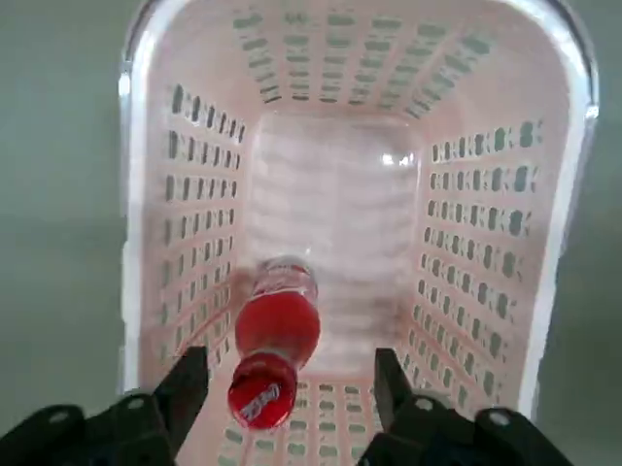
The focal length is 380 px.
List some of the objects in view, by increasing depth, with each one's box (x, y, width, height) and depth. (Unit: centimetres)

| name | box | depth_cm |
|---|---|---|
| red plastic bottle | [228, 257, 92, 172] | 19.8 |
| pink plastic basket | [120, 0, 478, 466] | 31.6 |

